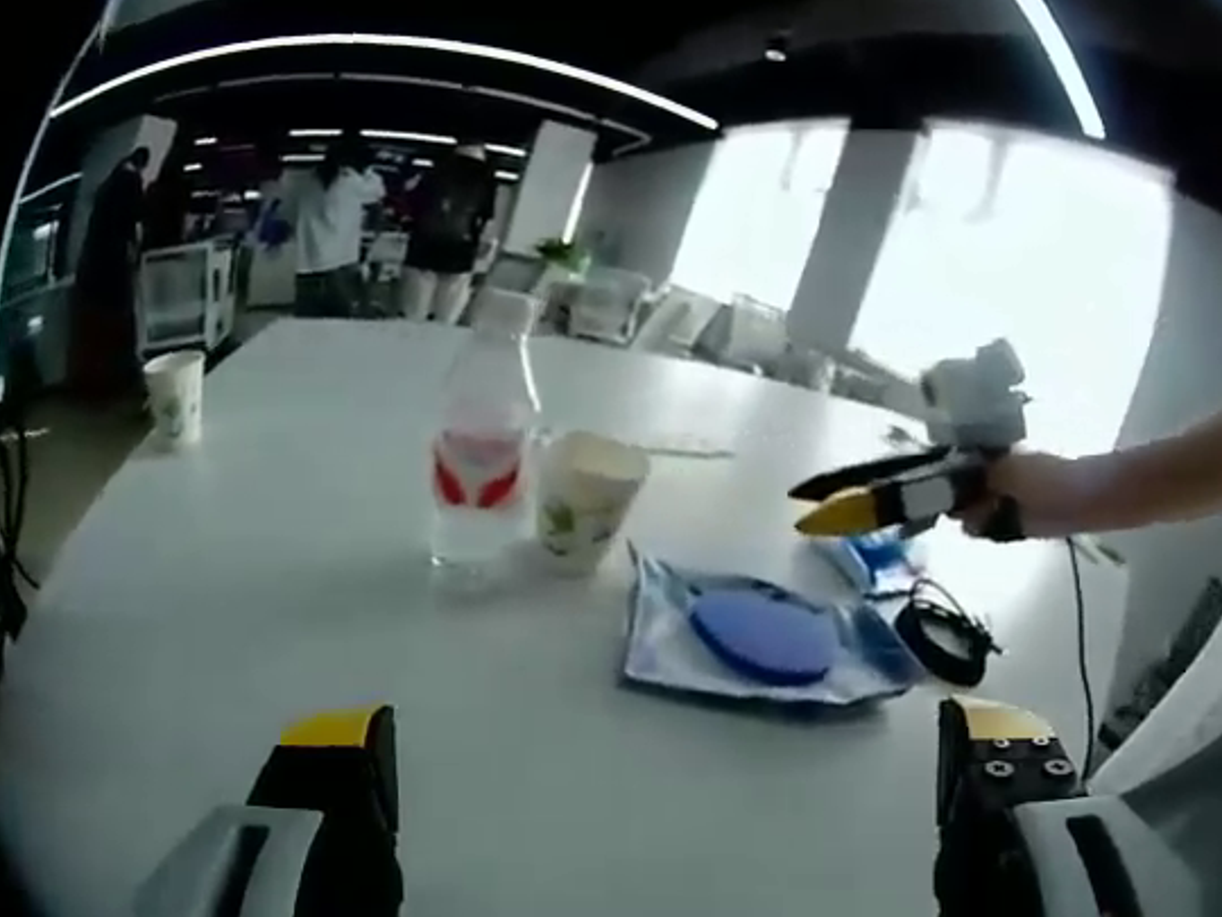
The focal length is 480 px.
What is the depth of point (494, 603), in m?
0.28
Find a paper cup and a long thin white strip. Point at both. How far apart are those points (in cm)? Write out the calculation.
Paper cup: at (594, 474), depth ≈ 28.8 cm
Long thin white strip: at (643, 96), depth ≈ 309.5 cm
Gap across the image ≈ 360.7 cm
Depth gap = 309.5 - 28.8 = 280.7 cm
Distance = √(gap across the image² + depth gap²) = √(360.7² + 280.7²) = 457.1 cm
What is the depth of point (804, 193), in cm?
296.5
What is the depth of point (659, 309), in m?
1.76
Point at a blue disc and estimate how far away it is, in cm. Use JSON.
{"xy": [770, 639], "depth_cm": 30.1}
